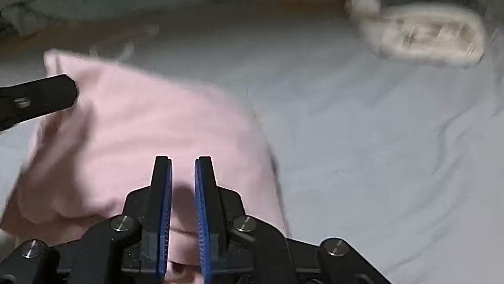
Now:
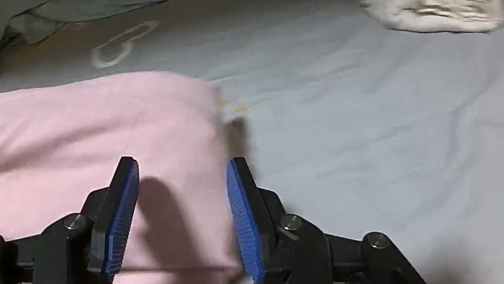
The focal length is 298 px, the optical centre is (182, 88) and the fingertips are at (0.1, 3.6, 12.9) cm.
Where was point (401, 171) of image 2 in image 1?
[396, 175]
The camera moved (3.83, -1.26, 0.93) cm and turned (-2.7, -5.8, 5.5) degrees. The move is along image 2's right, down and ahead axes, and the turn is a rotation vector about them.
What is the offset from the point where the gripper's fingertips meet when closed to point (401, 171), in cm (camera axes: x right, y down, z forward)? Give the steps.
Same point in image 1: (396, 175)
Lens distortion: too large to triangulate
Depth ≈ 13.7 cm
Right of the camera ≈ 13.1 cm
Down from the camera ≈ 4.9 cm
Offset = (right, down, depth) − fingertips = (13.1, 4.9, 13.7) − (0.1, 3.6, 12.9) = (13.0, 1.3, 0.8) cm
If I closed now, would that point be between the fingertips? no
